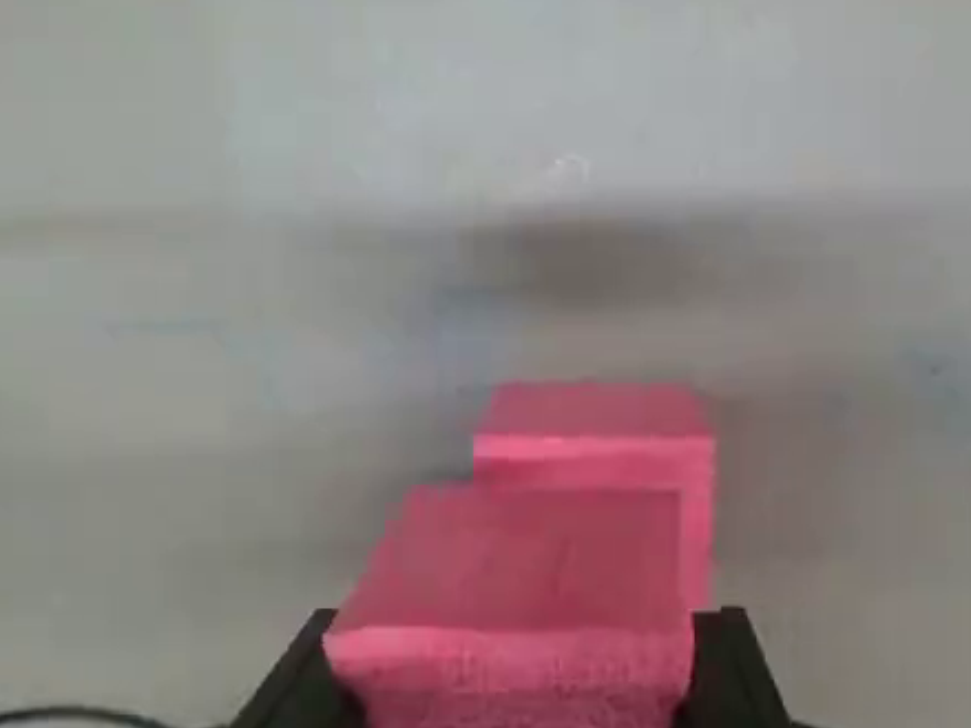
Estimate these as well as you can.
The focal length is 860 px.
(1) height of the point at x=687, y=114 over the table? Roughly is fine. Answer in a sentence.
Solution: Measured up from the table, the point at x=687, y=114 is at 0 mm.
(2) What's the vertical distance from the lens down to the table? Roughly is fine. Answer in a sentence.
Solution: The lens's height over the table is 273 mm.
